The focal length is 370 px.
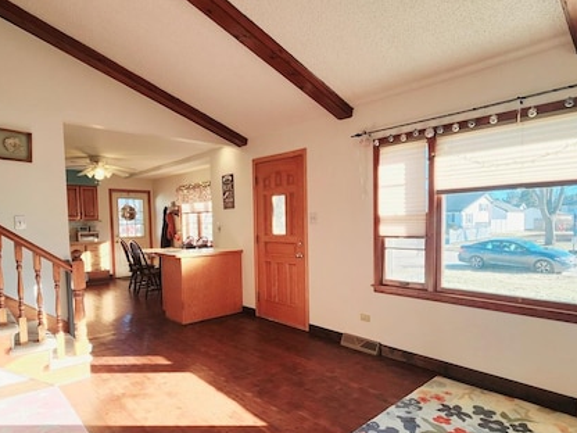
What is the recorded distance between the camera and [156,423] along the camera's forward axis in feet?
7.63

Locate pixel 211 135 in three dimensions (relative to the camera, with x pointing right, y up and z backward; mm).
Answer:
(-957, 1002, -4846)

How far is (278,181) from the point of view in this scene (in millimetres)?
4515

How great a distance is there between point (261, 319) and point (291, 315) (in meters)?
0.55

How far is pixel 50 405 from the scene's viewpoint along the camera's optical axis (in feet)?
8.52

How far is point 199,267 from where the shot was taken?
15.2ft

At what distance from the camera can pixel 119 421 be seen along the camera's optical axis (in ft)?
7.77

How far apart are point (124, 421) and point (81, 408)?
0.40 m

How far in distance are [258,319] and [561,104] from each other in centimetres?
375

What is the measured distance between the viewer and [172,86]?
4194 millimetres

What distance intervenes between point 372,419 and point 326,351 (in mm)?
1256

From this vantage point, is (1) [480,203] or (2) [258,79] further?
(2) [258,79]

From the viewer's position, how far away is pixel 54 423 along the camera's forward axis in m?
2.36

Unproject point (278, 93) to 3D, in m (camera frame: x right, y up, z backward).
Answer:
(-0.09, 1.19, -3.77)

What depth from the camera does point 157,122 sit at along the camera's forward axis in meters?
4.43

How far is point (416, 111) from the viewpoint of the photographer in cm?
319

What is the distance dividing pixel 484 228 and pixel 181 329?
3370 mm

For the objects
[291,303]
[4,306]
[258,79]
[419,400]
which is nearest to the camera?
[419,400]

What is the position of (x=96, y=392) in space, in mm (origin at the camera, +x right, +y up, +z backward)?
(-1442, -1333, -2780)

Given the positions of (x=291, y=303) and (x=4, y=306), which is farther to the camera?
(x=291, y=303)

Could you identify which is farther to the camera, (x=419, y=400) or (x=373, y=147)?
(x=373, y=147)

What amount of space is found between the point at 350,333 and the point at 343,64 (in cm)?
249

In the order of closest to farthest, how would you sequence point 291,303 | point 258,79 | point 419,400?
1. point 419,400
2. point 258,79
3. point 291,303
